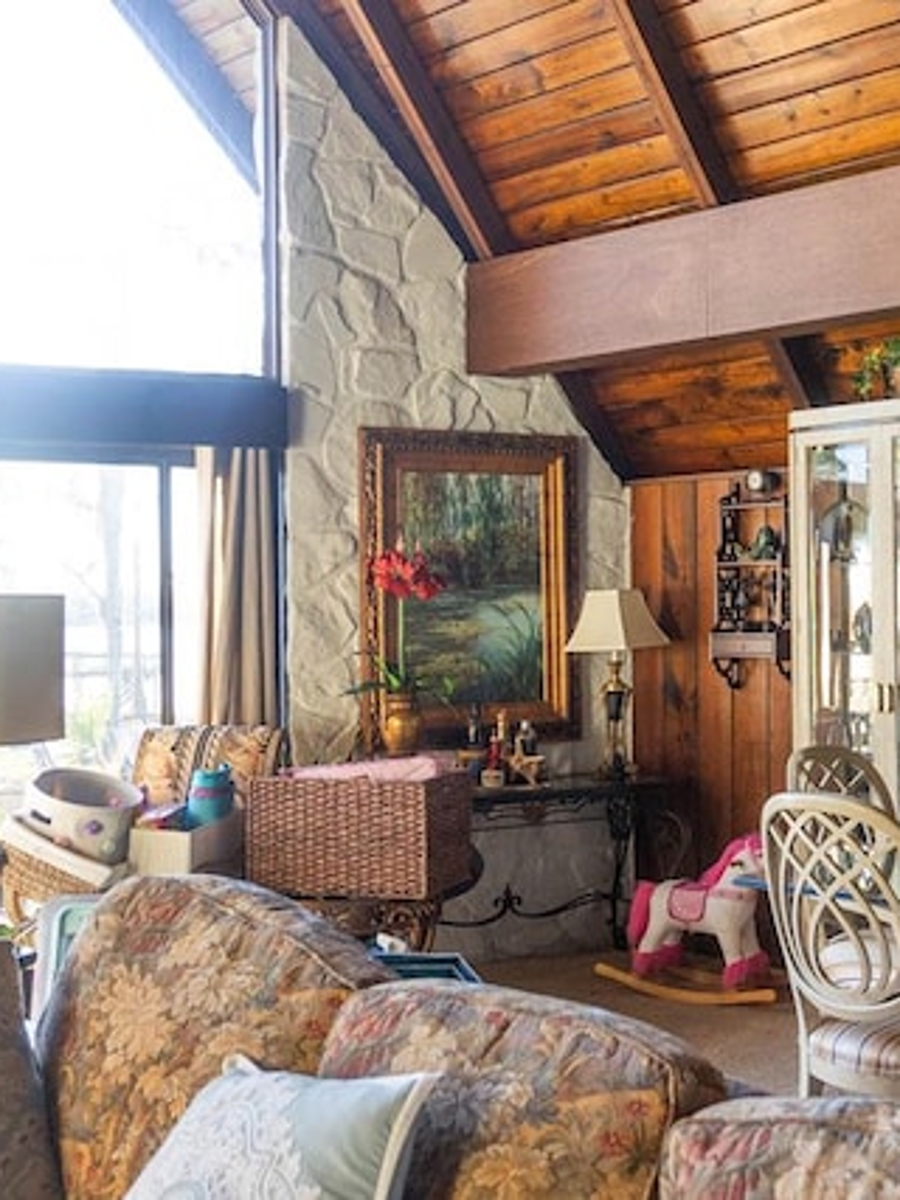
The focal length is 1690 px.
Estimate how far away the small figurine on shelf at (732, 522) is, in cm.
653.1
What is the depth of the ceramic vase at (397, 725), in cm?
611.7
